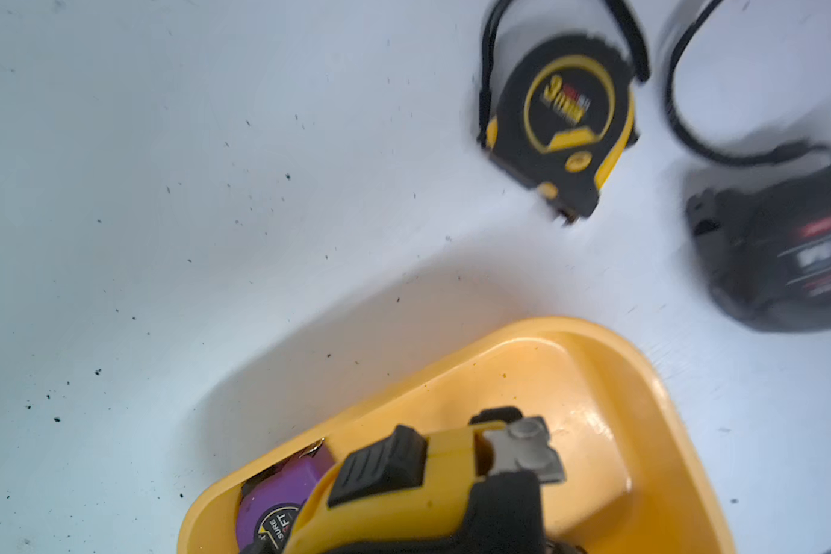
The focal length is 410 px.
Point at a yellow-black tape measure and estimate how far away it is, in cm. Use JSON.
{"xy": [555, 135], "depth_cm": 18.1}
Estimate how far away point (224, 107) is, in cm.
22.8
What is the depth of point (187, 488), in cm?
26.9
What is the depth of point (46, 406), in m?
0.271
